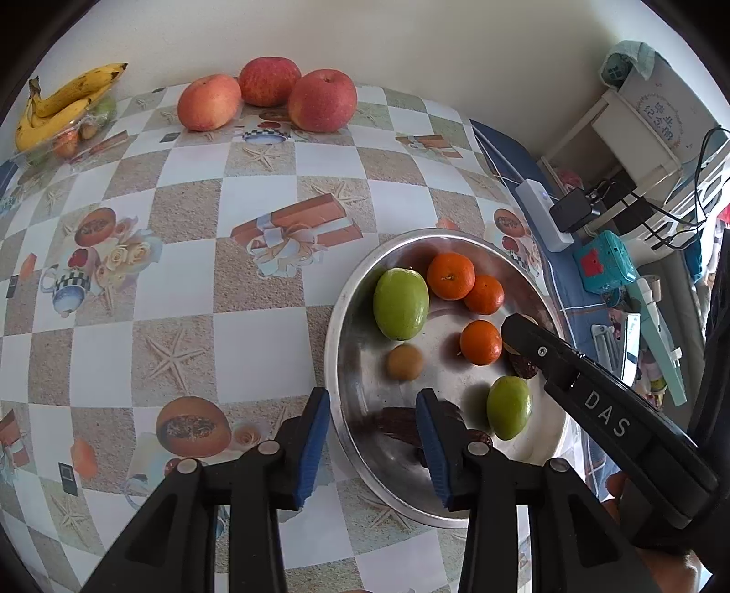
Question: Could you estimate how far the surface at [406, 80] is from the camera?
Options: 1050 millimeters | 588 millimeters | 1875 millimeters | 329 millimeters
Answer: 329 millimeters

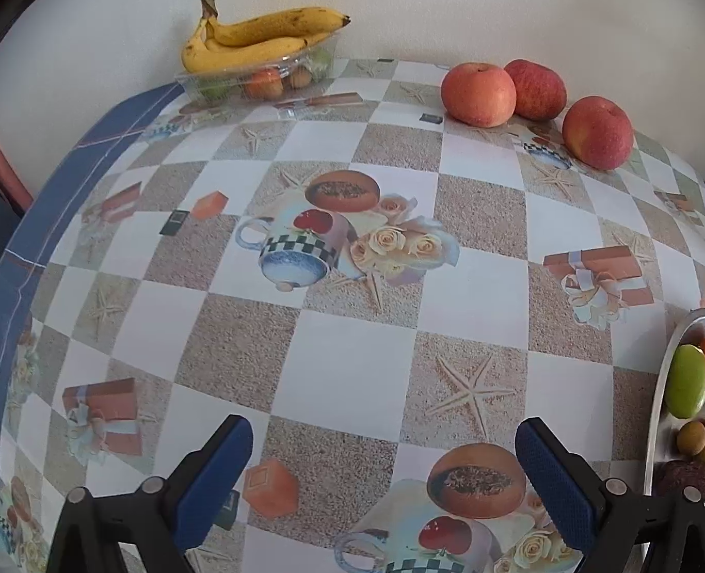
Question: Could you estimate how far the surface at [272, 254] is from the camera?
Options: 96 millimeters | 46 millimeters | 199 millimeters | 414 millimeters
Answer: 199 millimeters

